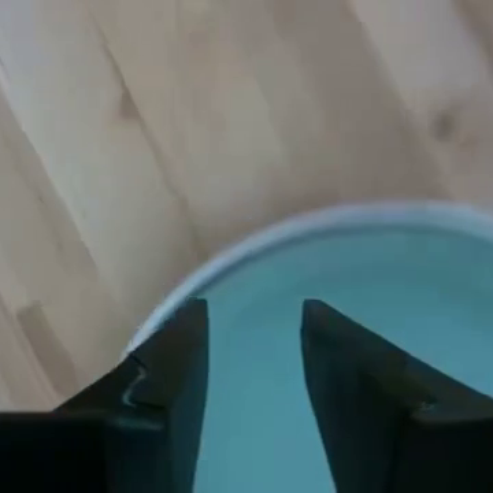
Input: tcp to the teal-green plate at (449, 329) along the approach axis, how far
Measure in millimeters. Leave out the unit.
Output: 42
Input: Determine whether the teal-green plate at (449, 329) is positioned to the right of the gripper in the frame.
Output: Yes
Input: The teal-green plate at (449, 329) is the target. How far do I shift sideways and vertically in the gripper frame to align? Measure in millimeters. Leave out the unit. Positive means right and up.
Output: [69, -29]
